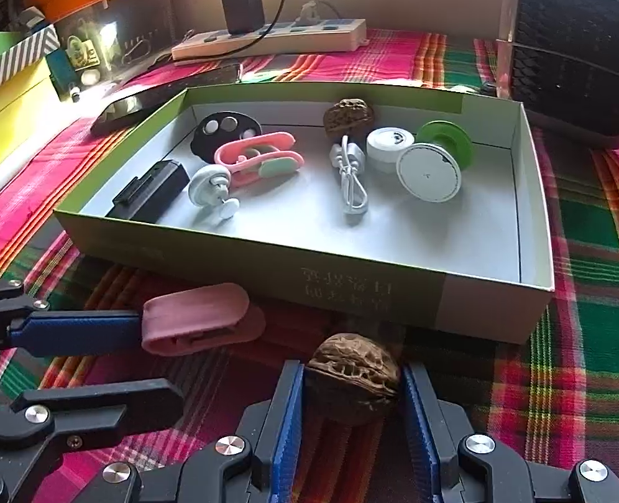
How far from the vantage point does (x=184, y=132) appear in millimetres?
280

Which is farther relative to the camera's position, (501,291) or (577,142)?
(577,142)

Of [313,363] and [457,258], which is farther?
[457,258]

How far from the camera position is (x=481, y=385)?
0.123 meters

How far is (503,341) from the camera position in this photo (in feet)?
0.427

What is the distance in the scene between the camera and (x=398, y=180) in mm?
208

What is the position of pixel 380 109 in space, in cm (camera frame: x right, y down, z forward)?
(4.4, -9.3, 23.4)

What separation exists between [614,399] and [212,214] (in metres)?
0.216

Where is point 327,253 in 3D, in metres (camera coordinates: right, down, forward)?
(0.006, 0.001, 0.128)

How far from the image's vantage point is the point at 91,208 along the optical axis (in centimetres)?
20.8

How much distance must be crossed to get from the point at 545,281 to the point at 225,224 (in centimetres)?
15.6

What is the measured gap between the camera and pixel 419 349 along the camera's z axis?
139mm

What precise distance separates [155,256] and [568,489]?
0.179 metres

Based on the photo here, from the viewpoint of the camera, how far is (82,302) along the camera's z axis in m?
0.182

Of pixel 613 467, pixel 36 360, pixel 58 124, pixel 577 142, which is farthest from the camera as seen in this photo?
pixel 58 124

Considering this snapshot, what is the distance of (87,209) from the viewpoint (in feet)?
0.673

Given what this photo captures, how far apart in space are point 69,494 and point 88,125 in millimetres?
385

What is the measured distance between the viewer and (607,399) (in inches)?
4.19

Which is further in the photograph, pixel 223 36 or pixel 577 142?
pixel 223 36

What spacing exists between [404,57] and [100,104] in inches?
14.74

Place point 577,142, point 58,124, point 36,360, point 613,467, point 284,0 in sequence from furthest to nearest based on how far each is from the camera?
point 284,0
point 58,124
point 577,142
point 36,360
point 613,467

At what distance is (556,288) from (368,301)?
89 millimetres

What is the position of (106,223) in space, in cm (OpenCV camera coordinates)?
(-9.8, -1.5, 16.6)
